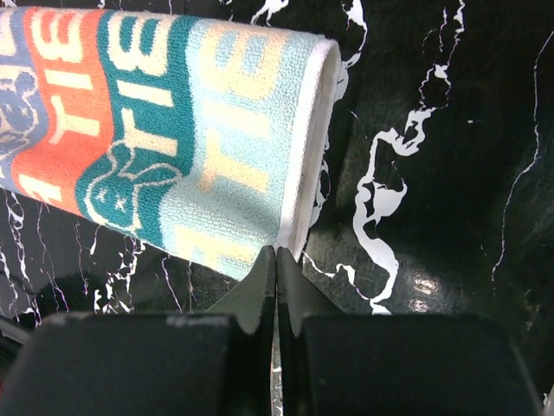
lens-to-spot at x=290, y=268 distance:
0.115 metres
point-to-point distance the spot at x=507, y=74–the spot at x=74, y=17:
0.217 metres
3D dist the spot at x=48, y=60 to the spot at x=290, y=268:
0.200 metres
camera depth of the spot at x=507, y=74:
0.130 metres
